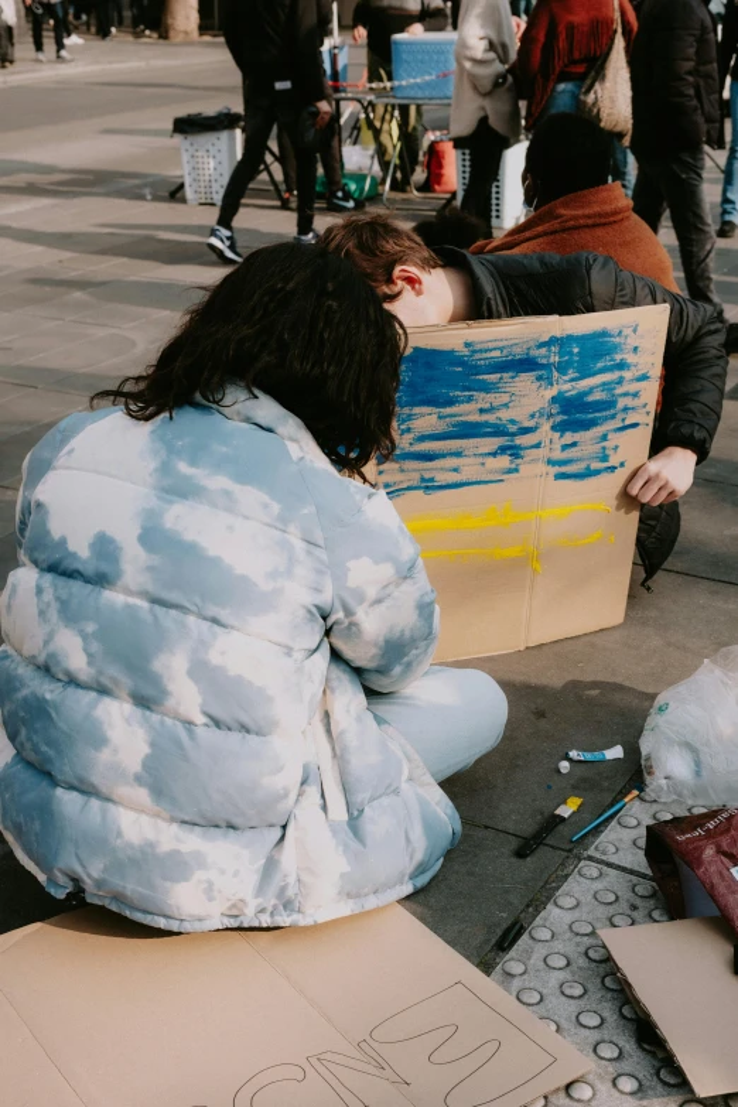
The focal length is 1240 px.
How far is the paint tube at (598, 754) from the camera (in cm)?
258.0
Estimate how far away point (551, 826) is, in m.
2.37
